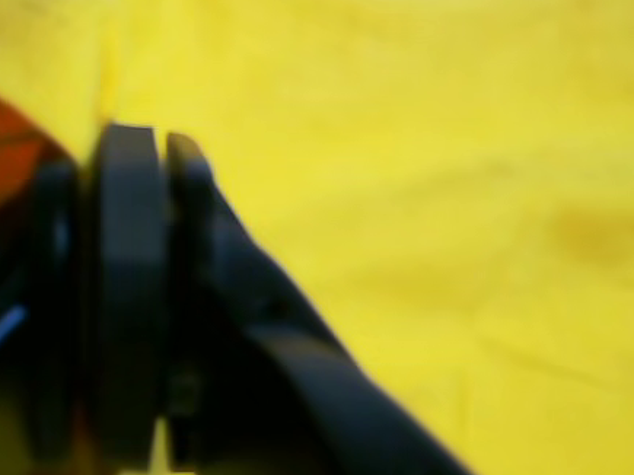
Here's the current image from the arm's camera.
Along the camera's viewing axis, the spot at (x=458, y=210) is 7.1 inches out.
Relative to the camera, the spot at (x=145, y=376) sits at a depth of 3.6 inches.
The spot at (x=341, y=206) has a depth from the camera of 6.5 inches.
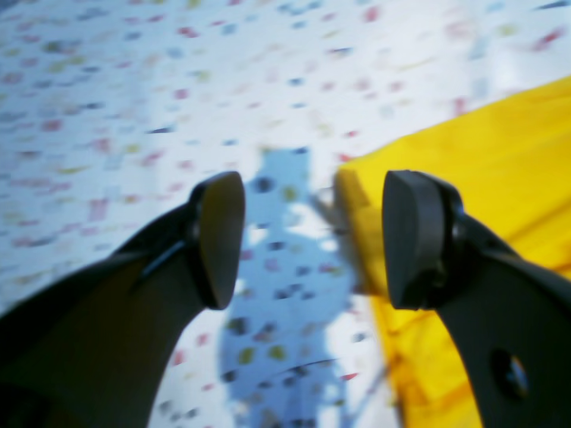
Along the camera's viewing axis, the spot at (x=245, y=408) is 9.8 inches out.
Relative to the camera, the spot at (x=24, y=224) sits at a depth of 13.5 inches.
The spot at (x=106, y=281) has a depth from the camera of 2.6 inches.
